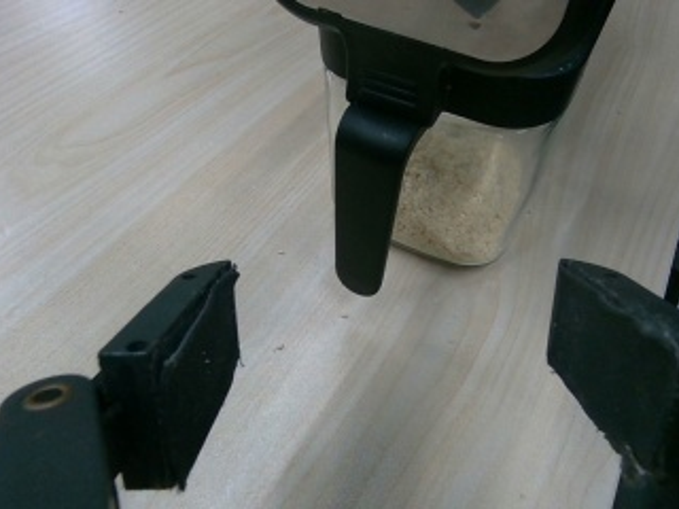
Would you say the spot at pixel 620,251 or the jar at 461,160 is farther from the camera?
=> The farther one is the spot at pixel 620,251.
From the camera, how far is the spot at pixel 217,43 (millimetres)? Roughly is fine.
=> Around 277 mm.
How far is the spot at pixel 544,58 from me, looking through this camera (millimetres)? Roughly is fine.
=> 107 mm, roughly.
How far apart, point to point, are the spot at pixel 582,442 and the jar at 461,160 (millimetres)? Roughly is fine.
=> It comes to 92 mm.
